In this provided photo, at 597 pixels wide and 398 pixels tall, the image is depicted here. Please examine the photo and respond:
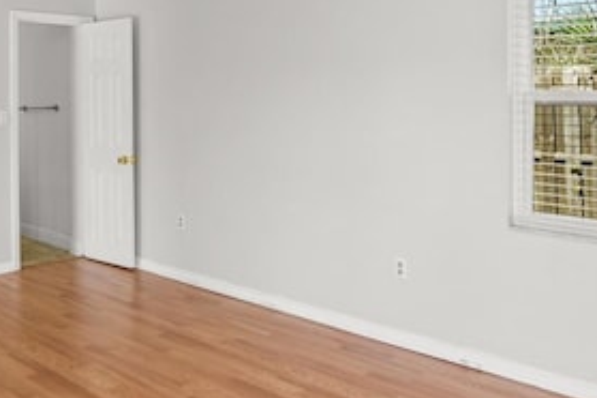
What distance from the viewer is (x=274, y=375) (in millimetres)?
3606

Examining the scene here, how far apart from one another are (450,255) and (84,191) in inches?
135

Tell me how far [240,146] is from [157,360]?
162cm

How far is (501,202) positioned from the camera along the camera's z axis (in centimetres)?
356

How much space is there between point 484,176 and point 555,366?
0.96 m

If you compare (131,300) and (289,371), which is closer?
(289,371)

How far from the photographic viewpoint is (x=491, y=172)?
3.58 metres

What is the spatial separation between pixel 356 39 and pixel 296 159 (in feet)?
2.93

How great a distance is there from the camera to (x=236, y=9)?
4.62 metres

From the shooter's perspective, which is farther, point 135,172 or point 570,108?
point 135,172

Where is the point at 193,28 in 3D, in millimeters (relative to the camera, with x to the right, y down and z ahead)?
(-794, -1283, 4923)

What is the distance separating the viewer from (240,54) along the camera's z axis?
15.2 ft

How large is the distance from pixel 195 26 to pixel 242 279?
1.88 metres

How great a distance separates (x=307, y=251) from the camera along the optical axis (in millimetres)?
4453

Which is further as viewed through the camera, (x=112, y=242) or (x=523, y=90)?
(x=112, y=242)

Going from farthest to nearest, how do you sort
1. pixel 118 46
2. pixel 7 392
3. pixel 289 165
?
pixel 118 46 → pixel 289 165 → pixel 7 392

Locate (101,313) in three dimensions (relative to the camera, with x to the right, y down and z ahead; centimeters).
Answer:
(-130, 74, 448)

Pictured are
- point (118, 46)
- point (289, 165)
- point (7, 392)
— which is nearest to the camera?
point (7, 392)

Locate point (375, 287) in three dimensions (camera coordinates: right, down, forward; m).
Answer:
(0.44, 0.50, 4.13)

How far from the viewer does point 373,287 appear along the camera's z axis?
414 cm

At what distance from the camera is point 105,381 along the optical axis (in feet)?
11.4

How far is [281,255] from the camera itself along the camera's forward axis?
4.60 meters

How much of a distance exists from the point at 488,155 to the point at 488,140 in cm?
8
